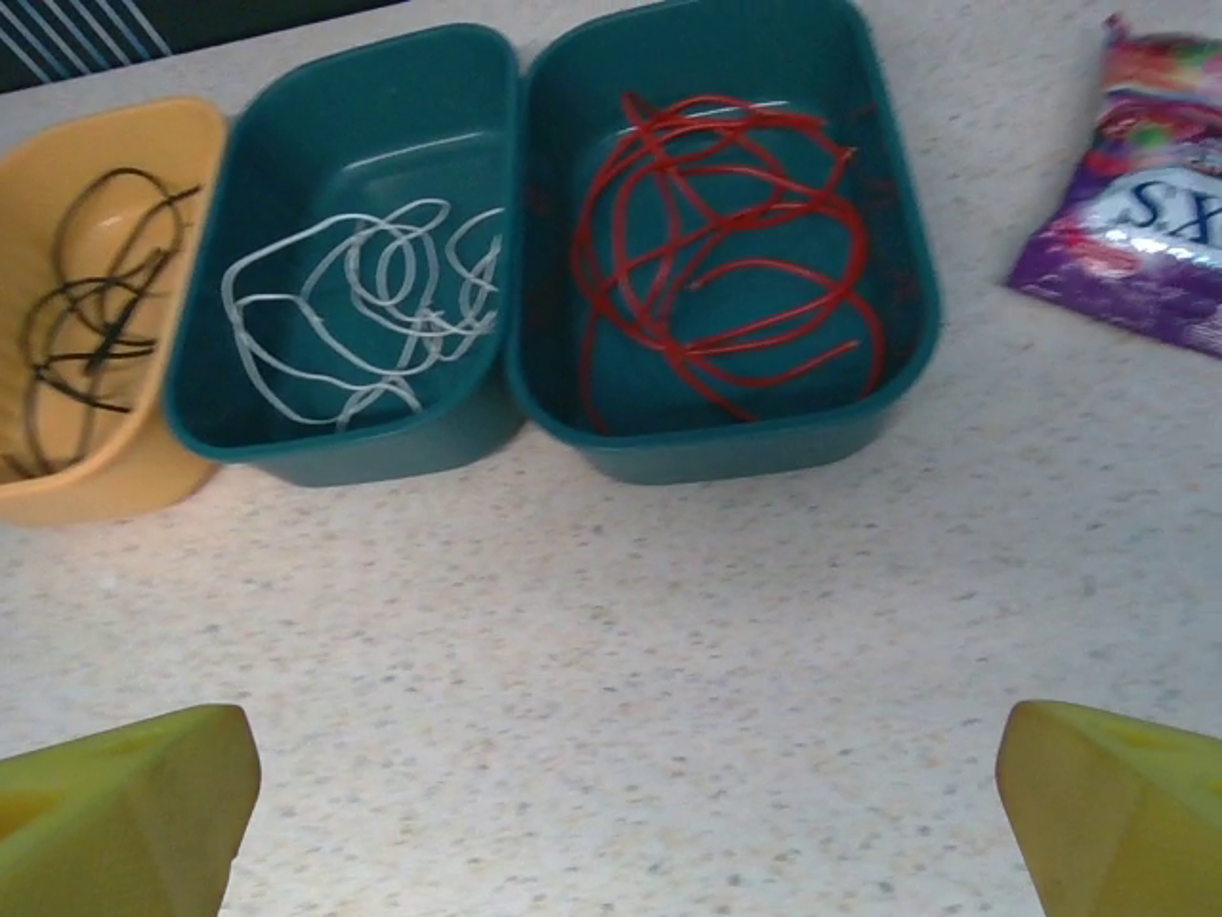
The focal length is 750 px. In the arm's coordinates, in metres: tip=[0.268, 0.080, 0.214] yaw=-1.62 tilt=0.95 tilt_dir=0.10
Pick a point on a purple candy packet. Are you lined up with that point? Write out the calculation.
Purple candy packet: pixel (1127, 253)
Where the gripper would land if it went straight down: (735, 814)
Error right in the picture ~ 0.174 m
Error up in the picture ~ 0.200 m
Picture right, in the arm's axes = (cos(yaw), sin(yaw)) = (cos(-1.62), sin(-1.62)) = (-0.049, -0.999)
Picture up, in the arm's axes = (-sin(yaw), cos(yaw)) = (0.999, -0.049)
Move = error right * picture right + error up * picture up = 0.174 * (-0.049, -0.999) + 0.200 * (0.999, -0.049) = (0.191, -0.184) m
Goal = tip + move = (0.268, 0.080) + (0.191, -0.184) = (0.459, -0.104) m
Distance to move = sqrt(0.191**2 + (-0.184)**2) = 0.265 m
Lined up (within 0.02 m)? 0.265 >= 0.02, so no
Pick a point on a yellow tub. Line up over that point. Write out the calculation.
Yellow tub: pixel (134, 469)
Where the gripper would land if it went straight down: (735, 814)
Error right in the picture ~ -0.256 m
Error up in the picture ~ 0.143 m
Picture right, in the arm's axes = (cos(yaw), sin(yaw)) = (cos(-1.62), sin(-1.62)) = (-0.049, -0.999)
Picture up, in the arm's axes = (-sin(yaw), cos(yaw)) = (0.999, -0.049)
Move = error right * picture right + error up * picture up = -0.256 * (-0.049, -0.999) + 0.143 * (0.999, -0.049) = (0.155, 0.249) m
Goal = tip + move = (0.268, 0.080) + (0.155, 0.249) = (0.423, 0.329) m
Distance to move = sqrt(0.155**2 + 0.249**2) = 0.293 m
Lined up before the move (within 0.02 m)? 0.293 >= 0.02, so no
